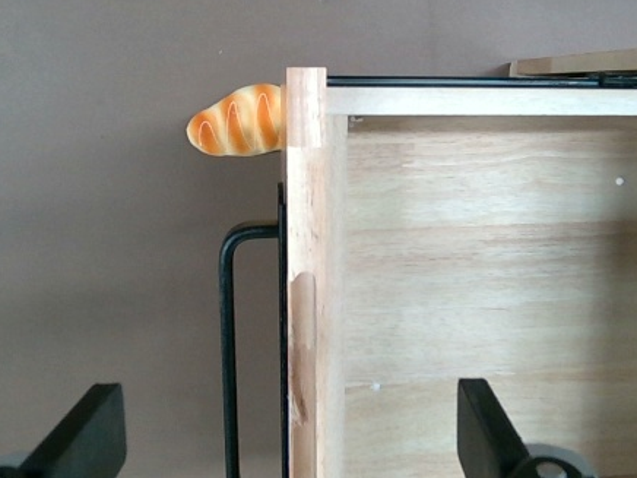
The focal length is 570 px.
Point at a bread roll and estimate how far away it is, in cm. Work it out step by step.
Pixel: (237, 119)
Opposite edges: (235, 91), (235, 157)
Span in pixels = 157 - 91 = 66 px
Actual span ≈ 5.9 cm
Distance = focal length * actual span / span in pixels = 570 * 5.9 / 66 = 51.0 cm
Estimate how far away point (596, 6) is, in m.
0.558
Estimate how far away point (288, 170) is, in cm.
23.9
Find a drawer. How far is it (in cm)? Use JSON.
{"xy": [513, 249], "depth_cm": 36.5}
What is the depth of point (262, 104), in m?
0.503
